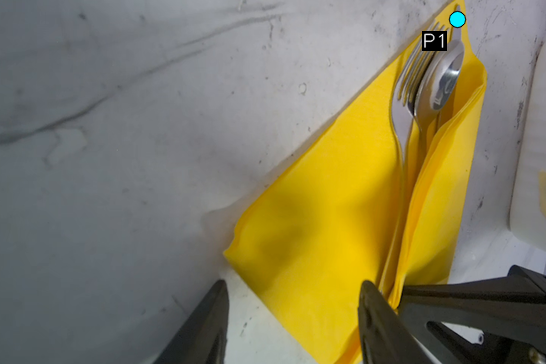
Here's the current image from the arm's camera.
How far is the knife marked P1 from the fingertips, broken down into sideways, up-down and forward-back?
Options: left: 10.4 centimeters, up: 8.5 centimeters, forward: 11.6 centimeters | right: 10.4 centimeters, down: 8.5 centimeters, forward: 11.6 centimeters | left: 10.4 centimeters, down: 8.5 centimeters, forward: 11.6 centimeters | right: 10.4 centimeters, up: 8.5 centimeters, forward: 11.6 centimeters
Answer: right: 10.4 centimeters, up: 8.5 centimeters, forward: 11.6 centimeters
